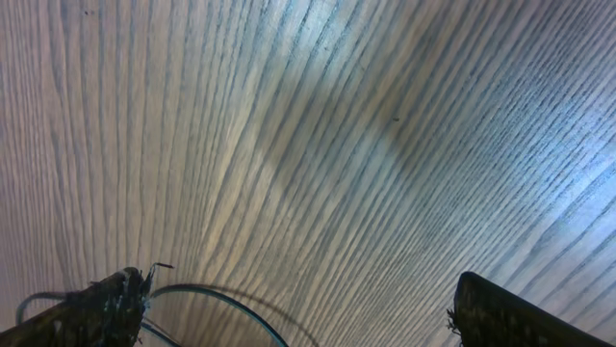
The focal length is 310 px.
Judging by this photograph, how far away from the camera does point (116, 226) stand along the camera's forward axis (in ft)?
0.75

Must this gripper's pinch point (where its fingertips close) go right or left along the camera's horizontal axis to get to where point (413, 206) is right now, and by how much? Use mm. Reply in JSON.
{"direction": "right", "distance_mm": 58}

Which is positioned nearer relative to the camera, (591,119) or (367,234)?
(591,119)

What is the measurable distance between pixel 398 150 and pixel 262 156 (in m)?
0.07

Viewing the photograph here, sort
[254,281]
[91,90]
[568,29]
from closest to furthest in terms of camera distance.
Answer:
[568,29], [91,90], [254,281]

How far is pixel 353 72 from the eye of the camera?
146mm

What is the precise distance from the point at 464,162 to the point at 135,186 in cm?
20.1

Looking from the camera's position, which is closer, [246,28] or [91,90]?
[246,28]

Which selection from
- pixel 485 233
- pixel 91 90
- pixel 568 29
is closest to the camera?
pixel 568 29

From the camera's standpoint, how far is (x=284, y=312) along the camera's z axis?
0.23 meters

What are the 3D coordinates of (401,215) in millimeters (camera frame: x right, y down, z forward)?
(53, 24, 170)

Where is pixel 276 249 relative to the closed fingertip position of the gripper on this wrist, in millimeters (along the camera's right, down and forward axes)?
(-18, 15, 107)

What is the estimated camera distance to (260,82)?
159 mm

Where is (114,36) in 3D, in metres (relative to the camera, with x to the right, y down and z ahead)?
(-0.104, -0.074, 0.168)

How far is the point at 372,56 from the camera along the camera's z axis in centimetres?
14.1

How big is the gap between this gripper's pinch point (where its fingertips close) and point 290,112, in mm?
94

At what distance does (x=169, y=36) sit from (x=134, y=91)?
41 mm

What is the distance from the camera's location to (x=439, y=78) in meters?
0.14

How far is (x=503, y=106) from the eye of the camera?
5.38 inches

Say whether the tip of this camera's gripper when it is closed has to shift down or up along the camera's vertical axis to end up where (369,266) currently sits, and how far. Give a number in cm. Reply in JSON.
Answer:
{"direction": "down", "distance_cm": 2.2}

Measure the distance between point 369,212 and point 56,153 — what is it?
0.707 feet

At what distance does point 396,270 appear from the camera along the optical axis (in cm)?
18.6

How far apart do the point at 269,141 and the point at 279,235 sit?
6.2 centimetres

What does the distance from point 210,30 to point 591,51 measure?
0.16 metres

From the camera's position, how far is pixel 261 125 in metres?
0.17

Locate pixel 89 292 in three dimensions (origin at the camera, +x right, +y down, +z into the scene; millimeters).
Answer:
(-52, 29, 74)

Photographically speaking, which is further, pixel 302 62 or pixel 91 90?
pixel 91 90
